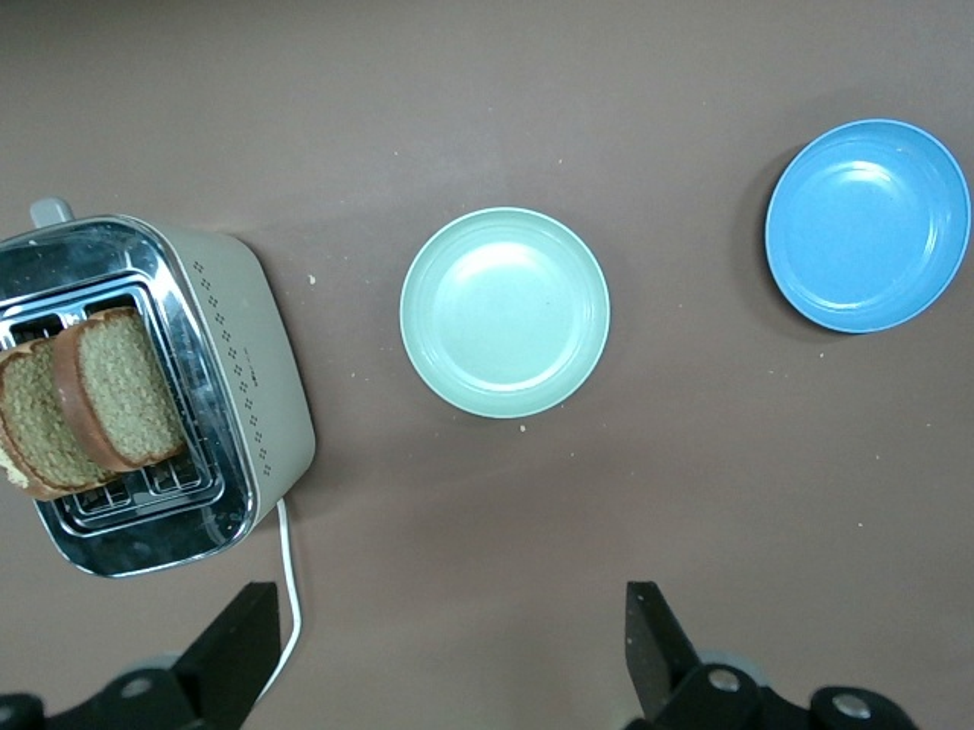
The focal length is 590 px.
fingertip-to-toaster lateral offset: 19.7 cm left
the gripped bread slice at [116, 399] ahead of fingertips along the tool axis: 21.5 cm
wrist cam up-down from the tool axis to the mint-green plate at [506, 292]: 10.2 cm up
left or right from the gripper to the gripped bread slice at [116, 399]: left
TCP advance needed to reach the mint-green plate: 41.8 cm
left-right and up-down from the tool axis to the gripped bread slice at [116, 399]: 23.2 cm left and 2.6 cm up
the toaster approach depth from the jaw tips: 25.9 cm
